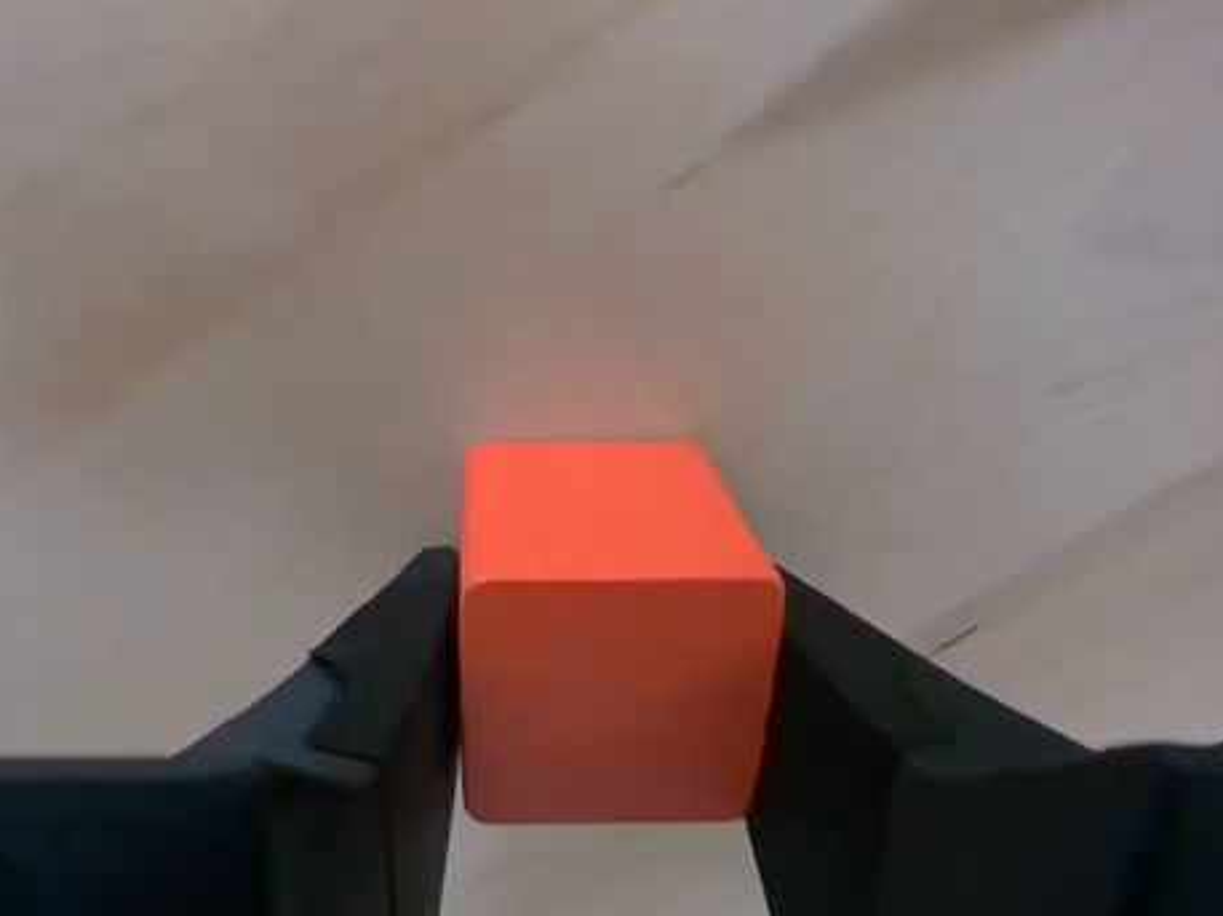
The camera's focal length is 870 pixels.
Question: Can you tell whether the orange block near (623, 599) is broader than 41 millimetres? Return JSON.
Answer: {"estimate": false}

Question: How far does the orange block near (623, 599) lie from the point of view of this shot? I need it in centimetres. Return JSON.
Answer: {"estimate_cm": 7.8}

